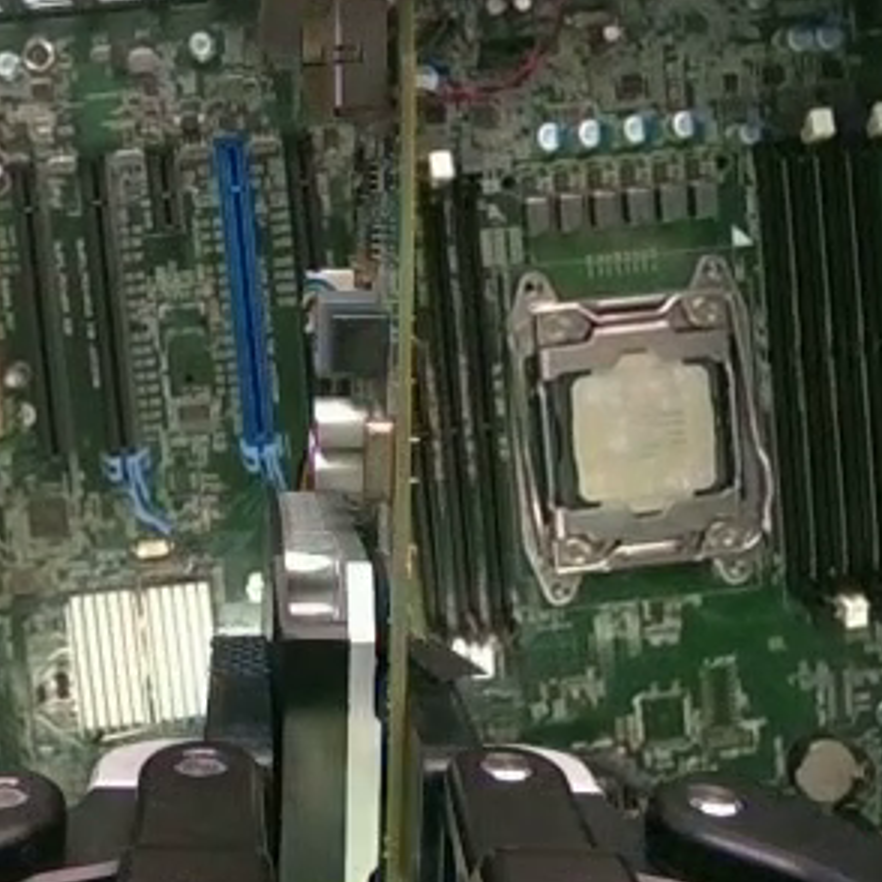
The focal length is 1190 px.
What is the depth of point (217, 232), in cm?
35.8
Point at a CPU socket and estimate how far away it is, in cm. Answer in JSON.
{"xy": [643, 469], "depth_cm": 35.8}
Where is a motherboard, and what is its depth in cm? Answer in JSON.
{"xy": [130, 268], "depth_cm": 35.8}
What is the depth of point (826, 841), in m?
0.092
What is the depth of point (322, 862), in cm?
12.7
